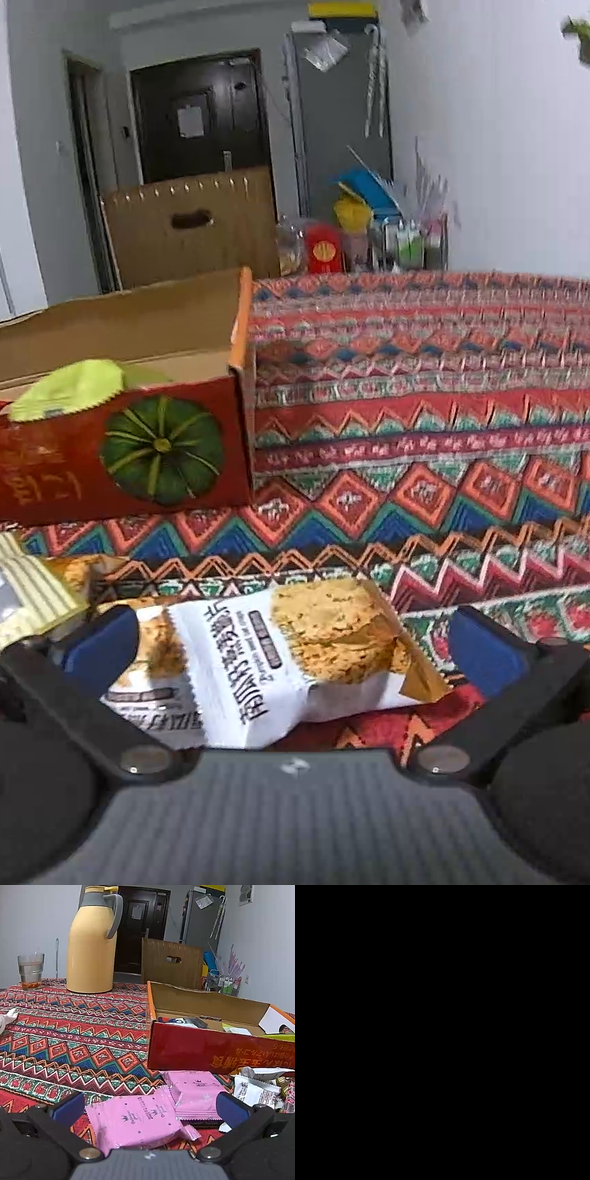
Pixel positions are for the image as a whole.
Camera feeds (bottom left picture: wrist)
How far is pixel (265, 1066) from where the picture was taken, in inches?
About 11.1 in

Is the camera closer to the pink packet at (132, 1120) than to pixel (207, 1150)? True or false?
False

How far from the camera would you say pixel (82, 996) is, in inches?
About 21.0 in

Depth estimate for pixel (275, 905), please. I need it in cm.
About 126.4 cm

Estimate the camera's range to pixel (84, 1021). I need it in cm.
About 39.1 cm

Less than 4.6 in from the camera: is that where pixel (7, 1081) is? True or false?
False

